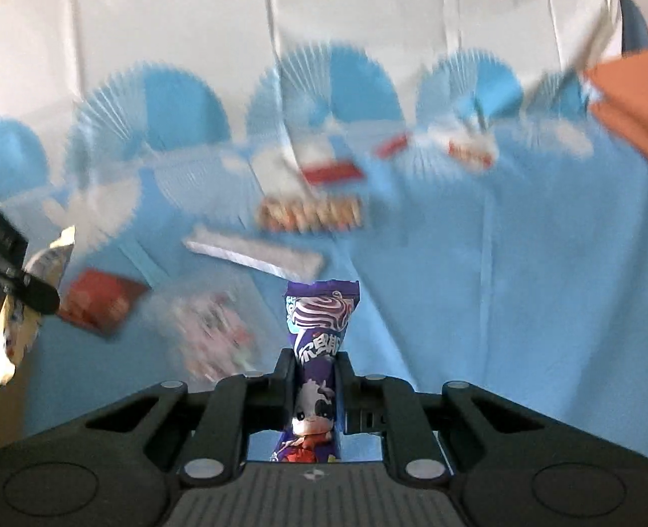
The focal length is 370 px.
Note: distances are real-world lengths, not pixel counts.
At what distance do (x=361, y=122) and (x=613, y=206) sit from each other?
442mm

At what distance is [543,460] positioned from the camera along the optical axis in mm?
53

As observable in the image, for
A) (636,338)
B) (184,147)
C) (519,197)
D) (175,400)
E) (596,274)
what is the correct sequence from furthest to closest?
(184,147), (519,197), (596,274), (636,338), (175,400)

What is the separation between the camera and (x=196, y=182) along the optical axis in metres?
0.50

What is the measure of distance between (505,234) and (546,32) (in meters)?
0.59

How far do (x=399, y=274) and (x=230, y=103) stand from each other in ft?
1.22

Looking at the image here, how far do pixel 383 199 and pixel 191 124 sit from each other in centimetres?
30.9

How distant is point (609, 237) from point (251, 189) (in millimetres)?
495

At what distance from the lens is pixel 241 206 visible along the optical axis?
467 mm

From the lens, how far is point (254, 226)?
1.437 feet

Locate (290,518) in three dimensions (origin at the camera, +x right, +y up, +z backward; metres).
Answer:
(-0.005, -0.037, -0.045)

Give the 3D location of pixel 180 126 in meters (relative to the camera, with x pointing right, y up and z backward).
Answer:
(-0.218, 0.209, -0.517)

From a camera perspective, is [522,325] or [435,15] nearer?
[522,325]

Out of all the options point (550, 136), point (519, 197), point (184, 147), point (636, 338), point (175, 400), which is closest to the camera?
point (175, 400)

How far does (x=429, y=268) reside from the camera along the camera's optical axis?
0.38 meters

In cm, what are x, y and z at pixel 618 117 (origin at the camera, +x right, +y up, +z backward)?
(72.4, 36.2, -65.8)

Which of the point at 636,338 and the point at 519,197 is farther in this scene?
the point at 519,197

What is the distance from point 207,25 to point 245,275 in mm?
398

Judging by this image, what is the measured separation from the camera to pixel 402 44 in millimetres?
570

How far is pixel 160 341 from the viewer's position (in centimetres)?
31.8

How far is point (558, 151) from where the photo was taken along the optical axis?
0.58 metres

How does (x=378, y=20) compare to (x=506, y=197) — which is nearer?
(x=506, y=197)

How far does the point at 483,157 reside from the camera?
0.55 m
